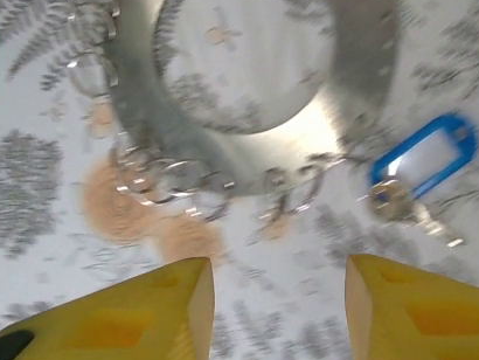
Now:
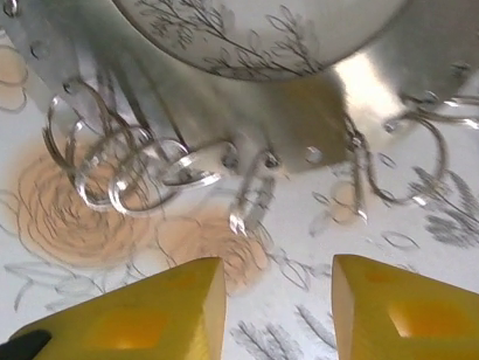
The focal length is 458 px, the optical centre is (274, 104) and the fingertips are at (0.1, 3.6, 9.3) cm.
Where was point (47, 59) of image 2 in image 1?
[123, 111]
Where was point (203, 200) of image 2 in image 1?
[187, 207]
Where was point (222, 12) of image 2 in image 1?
[214, 95]
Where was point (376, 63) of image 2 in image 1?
[296, 130]
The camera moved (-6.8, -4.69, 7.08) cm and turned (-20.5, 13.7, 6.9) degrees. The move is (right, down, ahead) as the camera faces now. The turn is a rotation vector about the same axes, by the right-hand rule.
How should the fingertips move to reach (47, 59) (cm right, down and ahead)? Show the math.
Match in image 1: (123, 111)
Lens distortion: small
Corrected for the turn = (123, 111) rotated by (20.5, -13.7, -6.9) degrees = (-35, -40)
Shift in y = -40 - 59 = -99 px
Pixels from centre = -40 - 104 = -144 px
Depth = (focal length * move down - pixels from centre * move ahead) / shift = (458 * (-4.69) - (-144) * 7.08) / (-99) = (-2148.02 - (-1019.52)) / (-99) = -1128.5 / (-99) = 11.4 cm
Right of the camera = (x - centre x) * depth / focal length = (47 - 274) * 11.4 / 458 = -5.7 cm
Down from the camera = (y - centre y) * depth / focal length = (59 - 104) * 11.4 / 458 = -1.1 cm
Offset = (right, down, depth) - fingertips = (-5.7, -1.1, 11.4) - (0.1, 3.6, 9.3) = (-5.8, -4.7, 2.1) cm
Between the fingers? no
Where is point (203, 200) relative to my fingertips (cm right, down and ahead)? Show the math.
Match in image 1: (187, 207)
Lens distortion: small
Corrected for the turn = (187, 207) rotated by (20.5, -13.7, -6.9) degrees = (72, 59)
Shift in y = 59 - 200 = -141 px
Pixels from centre = 59 - 104 = -45 px
Depth = (focal length * move down - pixels from centre * move ahead) / shift = (458 * (-4.69) - (-45) * 7.08) / (-141) = (-2148.02 - (-318.6)) / (-141) = -1829.42 / (-141) = 13.0 cm
Right of the camera = (x - centre x) * depth / focal length = (203 - 274) * 13.0 / 458 = -2.0 cm
Down from the camera = (y - centre y) * depth / focal length = (200 - 104) * 13.0 / 458 = 2.7 cm
Offset = (right, down, depth) - fingertips = (-2.0, 2.7, 13.0) - (0.1, 3.6, 9.3) = (-2.1, -0.9, 3.7) cm
Between the fingers? no
